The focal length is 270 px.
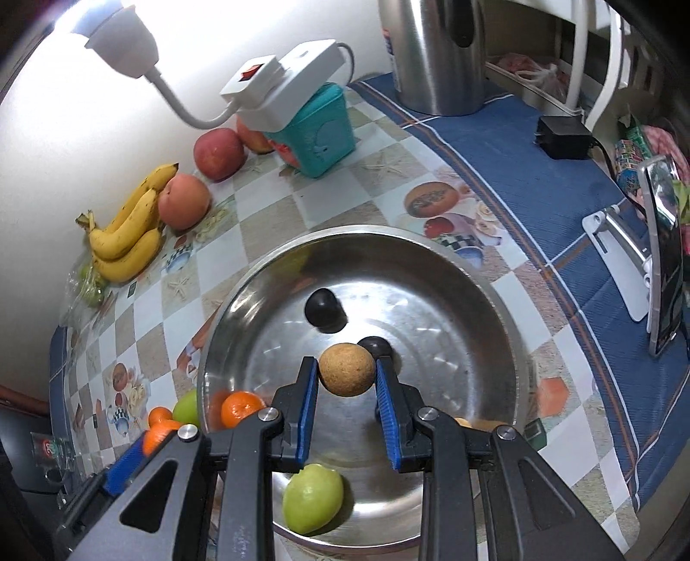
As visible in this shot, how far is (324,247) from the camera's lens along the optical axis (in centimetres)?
19.9

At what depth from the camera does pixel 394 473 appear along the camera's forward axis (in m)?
0.153

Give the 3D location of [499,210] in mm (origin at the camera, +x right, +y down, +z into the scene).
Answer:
(139, -77, 198)

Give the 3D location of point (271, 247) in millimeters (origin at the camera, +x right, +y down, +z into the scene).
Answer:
(-69, -47, 245)

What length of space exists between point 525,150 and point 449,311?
0.220 meters

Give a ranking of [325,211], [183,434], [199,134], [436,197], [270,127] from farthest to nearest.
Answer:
[199,134]
[325,211]
[436,197]
[270,127]
[183,434]

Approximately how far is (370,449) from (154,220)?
0.381m

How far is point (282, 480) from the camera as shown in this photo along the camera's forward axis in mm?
166

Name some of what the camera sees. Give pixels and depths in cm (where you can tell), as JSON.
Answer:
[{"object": "black adapter", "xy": [563, 136]}, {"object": "stand", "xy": [619, 270]}, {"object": "small round brown fruit", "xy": [347, 371], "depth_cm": 11.0}, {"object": "green fruit", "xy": [313, 499], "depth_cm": 13.0}, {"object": "steel kettle", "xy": [440, 56]}]

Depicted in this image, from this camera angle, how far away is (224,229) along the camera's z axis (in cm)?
27.5

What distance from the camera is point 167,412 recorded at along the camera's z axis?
19.8cm

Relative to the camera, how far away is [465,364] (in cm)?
16.5

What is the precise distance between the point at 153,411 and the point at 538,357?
33.7cm

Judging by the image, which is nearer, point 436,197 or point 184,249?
point 436,197

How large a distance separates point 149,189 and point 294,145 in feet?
0.735

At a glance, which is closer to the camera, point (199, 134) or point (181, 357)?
point (181, 357)

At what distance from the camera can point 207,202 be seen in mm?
292

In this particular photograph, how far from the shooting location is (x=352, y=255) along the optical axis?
20.1 centimetres
